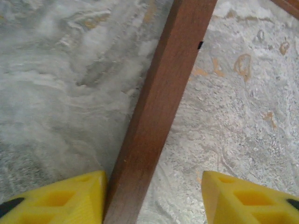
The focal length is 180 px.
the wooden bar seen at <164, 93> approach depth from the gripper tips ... 14 mm.
